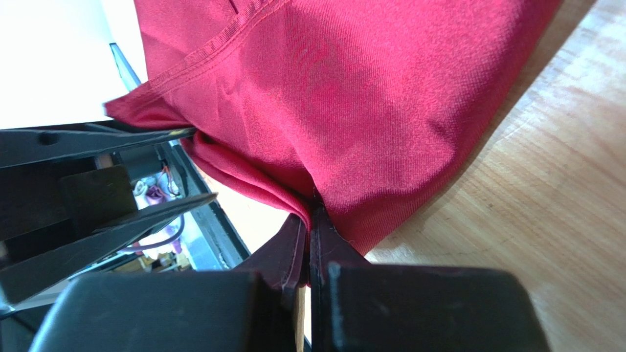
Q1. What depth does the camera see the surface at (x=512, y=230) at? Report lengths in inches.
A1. Approx. 3.2 in

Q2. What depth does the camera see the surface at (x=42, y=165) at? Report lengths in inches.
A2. Approx. 7.9 in

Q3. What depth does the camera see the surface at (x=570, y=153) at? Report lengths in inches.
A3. Approx. 2.6 in

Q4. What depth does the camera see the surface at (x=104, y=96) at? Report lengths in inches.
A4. Approx. 28.0 in

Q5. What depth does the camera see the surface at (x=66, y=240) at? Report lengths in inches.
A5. Approx. 8.2 in

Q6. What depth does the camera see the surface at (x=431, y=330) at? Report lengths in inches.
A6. Approx. 1.2 in

